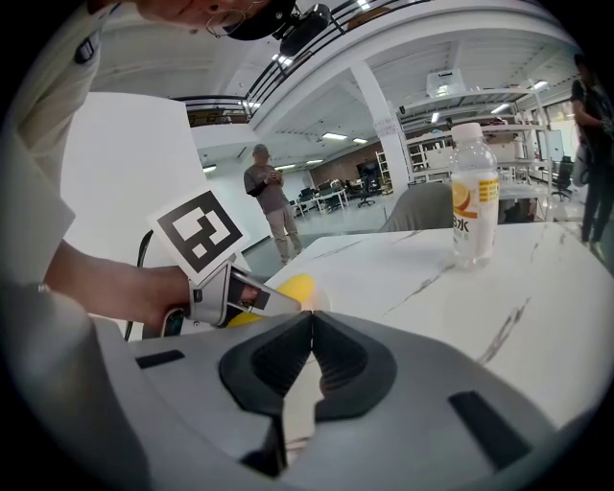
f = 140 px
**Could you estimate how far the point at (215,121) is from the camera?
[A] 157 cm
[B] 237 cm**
B

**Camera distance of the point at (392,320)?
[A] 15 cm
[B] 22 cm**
A

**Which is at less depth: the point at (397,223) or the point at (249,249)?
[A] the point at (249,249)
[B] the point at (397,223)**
B

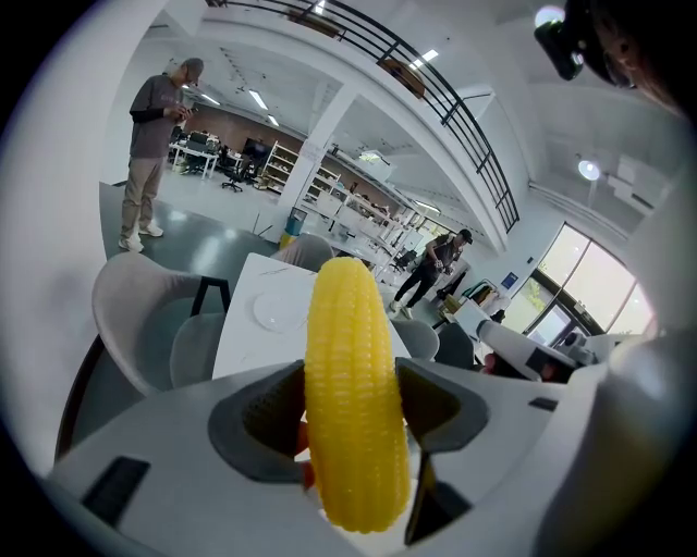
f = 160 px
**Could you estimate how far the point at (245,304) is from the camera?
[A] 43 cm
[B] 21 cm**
A

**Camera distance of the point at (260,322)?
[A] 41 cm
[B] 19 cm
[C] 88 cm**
A

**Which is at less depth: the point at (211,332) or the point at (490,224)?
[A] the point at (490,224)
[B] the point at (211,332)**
B

